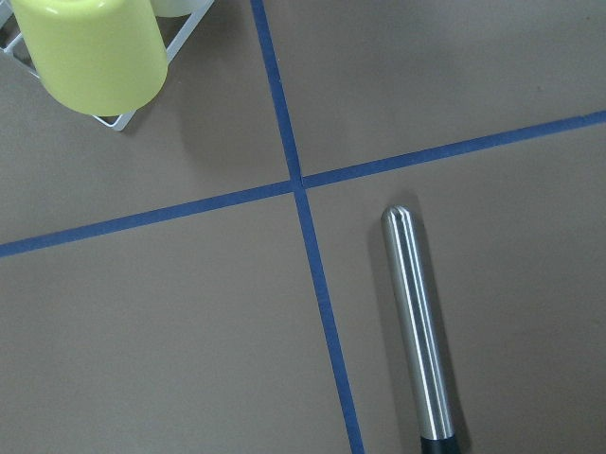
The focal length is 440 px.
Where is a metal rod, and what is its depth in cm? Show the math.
Location: (415, 323)
Edges: (400, 326), (431, 320)
Span in pixels = √((431 − 400)² + (326 − 320)²) = 32 px
Physical span ≈ 2.3 cm
Distance = focal length × physical span ÷ span in pixels = 440 × 2.3 ÷ 32 = 31.6 cm
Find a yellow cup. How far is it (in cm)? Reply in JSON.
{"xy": [98, 52], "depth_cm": 22.3}
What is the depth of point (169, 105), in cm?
35.0
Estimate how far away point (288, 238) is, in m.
0.347
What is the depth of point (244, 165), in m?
0.349
